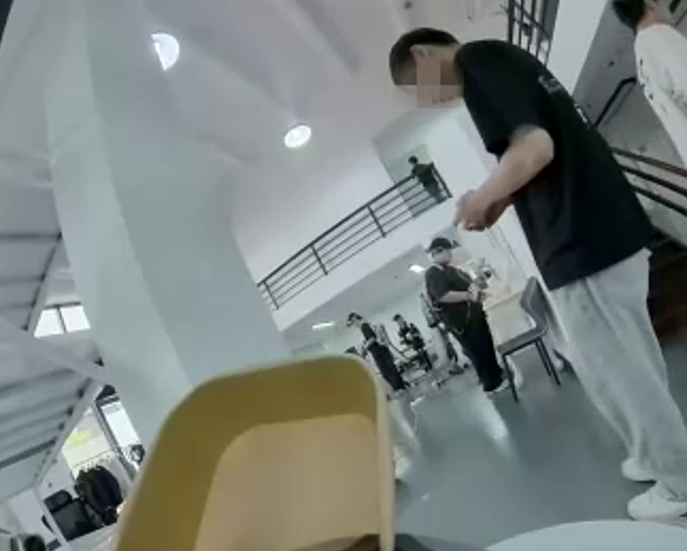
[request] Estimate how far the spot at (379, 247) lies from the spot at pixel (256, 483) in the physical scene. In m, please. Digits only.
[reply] 4.84
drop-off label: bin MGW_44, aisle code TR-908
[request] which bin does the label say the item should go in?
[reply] the label says it goes in bin MGW_44.
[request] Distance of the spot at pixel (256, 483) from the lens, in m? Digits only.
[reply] 0.14
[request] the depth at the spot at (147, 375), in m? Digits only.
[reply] 0.45
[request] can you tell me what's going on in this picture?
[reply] it's a tilted view of a bright indoor space with several people standing around, a yellow chair-like object up close and an upper walkway in the background.
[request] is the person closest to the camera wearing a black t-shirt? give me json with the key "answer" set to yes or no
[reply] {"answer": "yes"}
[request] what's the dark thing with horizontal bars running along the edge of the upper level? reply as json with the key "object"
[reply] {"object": "railing"}
